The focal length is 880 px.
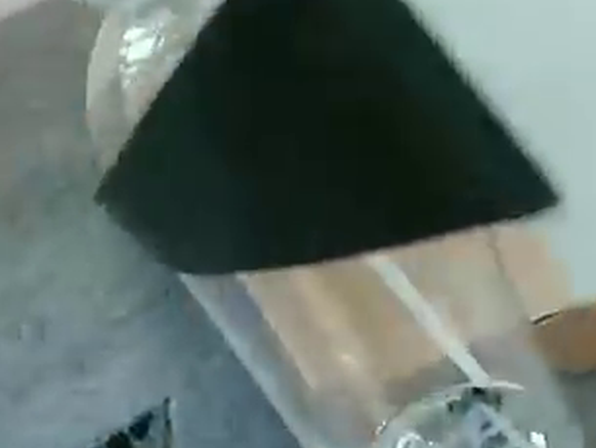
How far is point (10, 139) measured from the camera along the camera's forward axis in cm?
37.2

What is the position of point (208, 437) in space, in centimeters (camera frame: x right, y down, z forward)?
(-2.7, 6.4, 26.2)

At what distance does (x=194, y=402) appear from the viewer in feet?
0.889

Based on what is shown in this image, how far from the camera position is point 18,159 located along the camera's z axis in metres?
0.363

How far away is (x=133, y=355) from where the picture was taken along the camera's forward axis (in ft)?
0.939

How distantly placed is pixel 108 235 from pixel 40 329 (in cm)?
4.6

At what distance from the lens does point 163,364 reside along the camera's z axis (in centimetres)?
28.2

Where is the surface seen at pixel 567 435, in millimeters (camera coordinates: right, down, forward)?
(74, 59, 251)

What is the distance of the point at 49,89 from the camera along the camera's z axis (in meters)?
0.392

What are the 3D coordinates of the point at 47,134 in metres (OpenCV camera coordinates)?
(-0.106, -0.039, 0.371)

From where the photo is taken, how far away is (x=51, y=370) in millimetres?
286

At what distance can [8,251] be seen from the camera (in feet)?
1.071

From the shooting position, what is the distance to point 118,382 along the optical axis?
0.280 meters
